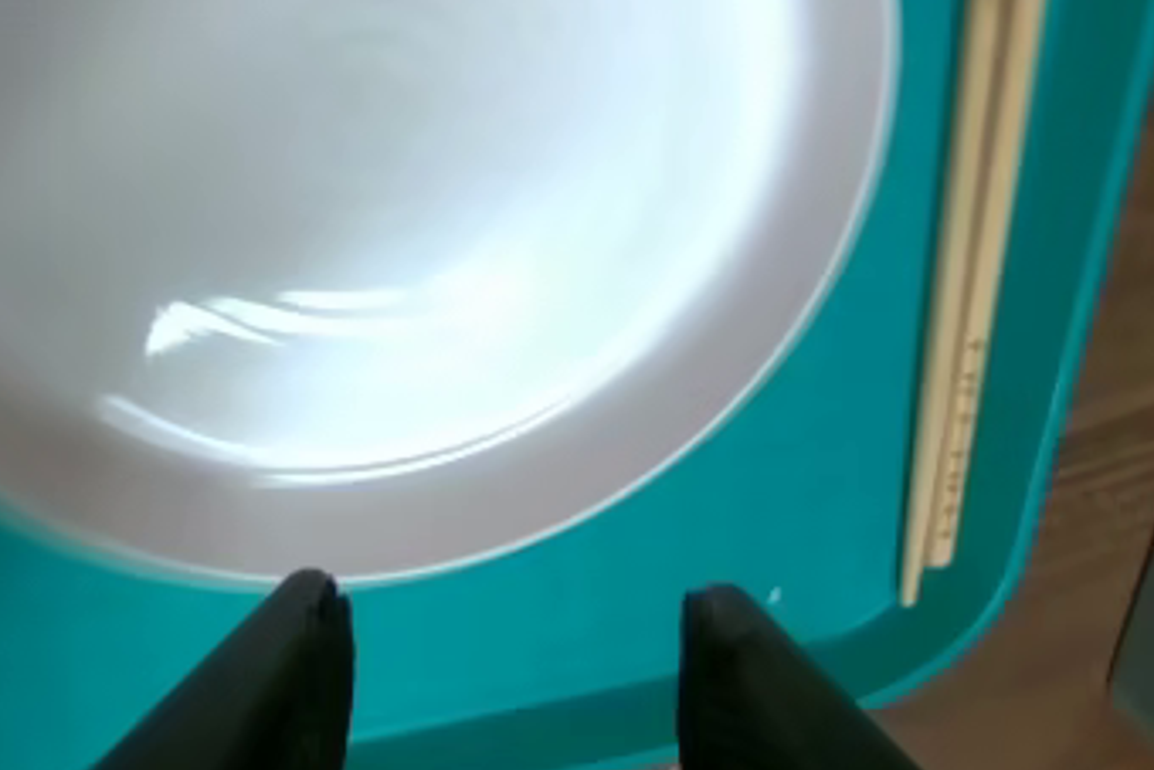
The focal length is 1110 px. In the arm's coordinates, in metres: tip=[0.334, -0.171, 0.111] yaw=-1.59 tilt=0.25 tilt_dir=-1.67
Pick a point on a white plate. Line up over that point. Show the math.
White plate: at (317, 8)
Where the gripper would land: (351, 140)
Gap right in the picture ≈ -0.004 m
Gap up in the picture ≈ 0.024 m
Picture right, in the arm's axes = (cos(yaw), sin(yaw)) = (cos(-1.59), sin(-1.59)) = (-0.019, -1.000)
Picture up, in the arm's axes = (-sin(yaw), cos(yaw)) = (1.000, -0.019)
Move = gap right * picture right + gap up * picture up = -0.004 * (-0.019, -1.000) + 0.024 * (1.000, -0.019) = (0.024, 0.004) m
New position = tip + move = (0.334, -0.171) + (0.024, 0.004) = (0.358, -0.167) m
Length of the move = sqrt(0.024^2 + 0.004^2) = 0.024 m
Lined up before moving (within 0.02 m)? 0.024 >= 0.02, so no
